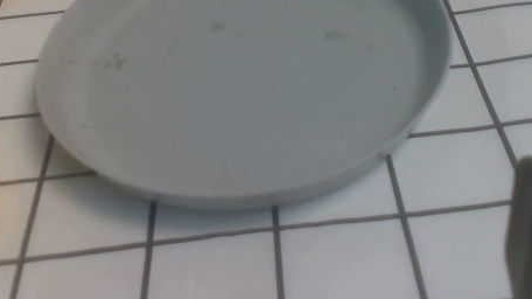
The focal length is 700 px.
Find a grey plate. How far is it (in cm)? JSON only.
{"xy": [240, 58], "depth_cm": 33.4}
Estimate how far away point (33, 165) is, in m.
0.297
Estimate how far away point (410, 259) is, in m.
0.251
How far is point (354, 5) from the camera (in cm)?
35.8
